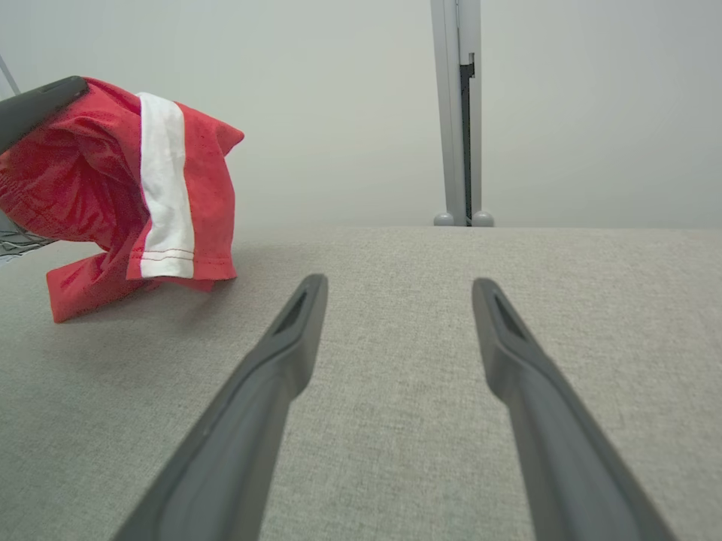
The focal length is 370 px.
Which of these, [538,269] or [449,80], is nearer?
[538,269]

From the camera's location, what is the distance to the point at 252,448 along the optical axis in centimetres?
6.5

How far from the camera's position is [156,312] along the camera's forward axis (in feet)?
1.078

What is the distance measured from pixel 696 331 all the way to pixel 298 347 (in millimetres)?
248

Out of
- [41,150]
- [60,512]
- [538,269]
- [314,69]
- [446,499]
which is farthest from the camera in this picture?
[314,69]

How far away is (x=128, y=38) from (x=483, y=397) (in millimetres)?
879

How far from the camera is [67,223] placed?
0.886 ft

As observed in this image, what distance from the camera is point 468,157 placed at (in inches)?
24.40

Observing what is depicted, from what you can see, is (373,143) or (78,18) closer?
(373,143)

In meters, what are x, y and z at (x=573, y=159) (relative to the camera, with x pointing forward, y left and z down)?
(0.547, -0.336, -0.177)

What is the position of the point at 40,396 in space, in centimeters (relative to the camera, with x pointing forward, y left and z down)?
(27.0, 22.2, 8.7)

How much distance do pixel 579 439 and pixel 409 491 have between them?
127 millimetres

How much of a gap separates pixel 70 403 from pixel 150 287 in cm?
13.0

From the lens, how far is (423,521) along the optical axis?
0.502ft

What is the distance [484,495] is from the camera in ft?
0.508

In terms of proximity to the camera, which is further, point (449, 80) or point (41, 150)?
point (449, 80)

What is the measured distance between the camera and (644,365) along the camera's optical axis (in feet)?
0.620

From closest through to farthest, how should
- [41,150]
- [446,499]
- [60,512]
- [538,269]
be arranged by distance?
[446,499], [60,512], [41,150], [538,269]

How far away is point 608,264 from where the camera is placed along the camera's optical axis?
10.89 inches

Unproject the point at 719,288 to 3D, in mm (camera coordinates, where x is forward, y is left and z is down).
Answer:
(229, -252, 13)

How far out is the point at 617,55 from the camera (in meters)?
0.456

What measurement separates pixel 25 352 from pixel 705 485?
46.0 centimetres

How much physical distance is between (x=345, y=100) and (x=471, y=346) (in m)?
0.535
